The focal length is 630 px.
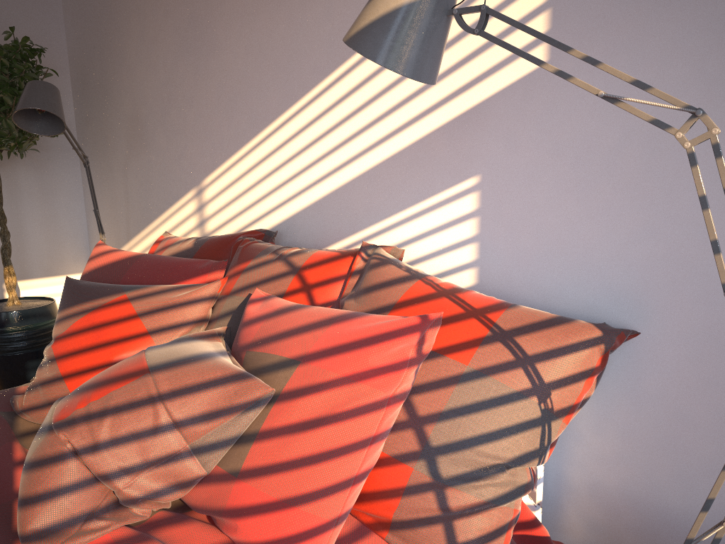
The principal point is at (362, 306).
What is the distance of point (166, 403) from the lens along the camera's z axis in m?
1.35

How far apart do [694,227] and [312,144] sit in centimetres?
132

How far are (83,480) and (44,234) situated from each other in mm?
2995

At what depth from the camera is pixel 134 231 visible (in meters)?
3.48

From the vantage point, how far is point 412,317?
130cm

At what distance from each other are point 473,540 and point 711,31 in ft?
3.73

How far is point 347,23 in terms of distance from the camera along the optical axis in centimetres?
200

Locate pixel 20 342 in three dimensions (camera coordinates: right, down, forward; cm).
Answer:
(-181, 19, 331)

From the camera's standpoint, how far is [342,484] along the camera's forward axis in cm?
125

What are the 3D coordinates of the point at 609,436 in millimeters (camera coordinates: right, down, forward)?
(614, 323, 1555)

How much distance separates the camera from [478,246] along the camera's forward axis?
1.76m

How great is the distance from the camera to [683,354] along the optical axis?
4.57 feet

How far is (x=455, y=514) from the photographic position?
130 centimetres

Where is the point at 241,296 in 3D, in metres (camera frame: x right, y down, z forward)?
(-0.38, -0.03, 1.98)

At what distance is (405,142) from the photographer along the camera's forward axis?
1899 mm

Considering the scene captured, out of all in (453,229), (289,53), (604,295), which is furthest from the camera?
(289,53)

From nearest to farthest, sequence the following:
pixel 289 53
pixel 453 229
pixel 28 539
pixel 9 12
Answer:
pixel 28 539 → pixel 453 229 → pixel 289 53 → pixel 9 12

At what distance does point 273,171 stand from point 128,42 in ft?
4.52

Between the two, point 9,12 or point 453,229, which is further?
point 9,12

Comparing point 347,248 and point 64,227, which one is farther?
point 64,227

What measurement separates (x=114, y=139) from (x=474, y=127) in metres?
2.48

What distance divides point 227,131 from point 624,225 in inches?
68.5
